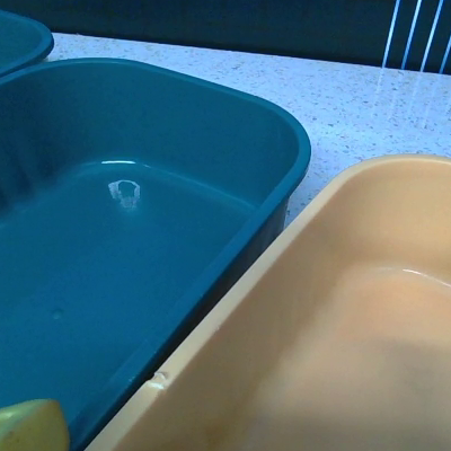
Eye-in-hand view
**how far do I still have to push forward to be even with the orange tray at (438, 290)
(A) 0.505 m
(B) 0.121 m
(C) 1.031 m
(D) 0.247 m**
(B) 0.121 m

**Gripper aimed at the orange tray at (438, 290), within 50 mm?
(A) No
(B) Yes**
(A) No

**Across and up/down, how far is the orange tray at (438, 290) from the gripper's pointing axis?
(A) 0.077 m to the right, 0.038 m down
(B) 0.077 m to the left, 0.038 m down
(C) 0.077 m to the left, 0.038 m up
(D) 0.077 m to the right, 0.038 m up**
(A) 0.077 m to the right, 0.038 m down

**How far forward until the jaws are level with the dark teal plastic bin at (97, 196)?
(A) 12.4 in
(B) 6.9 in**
(B) 6.9 in

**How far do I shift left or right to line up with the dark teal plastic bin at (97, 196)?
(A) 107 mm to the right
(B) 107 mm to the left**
(B) 107 mm to the left

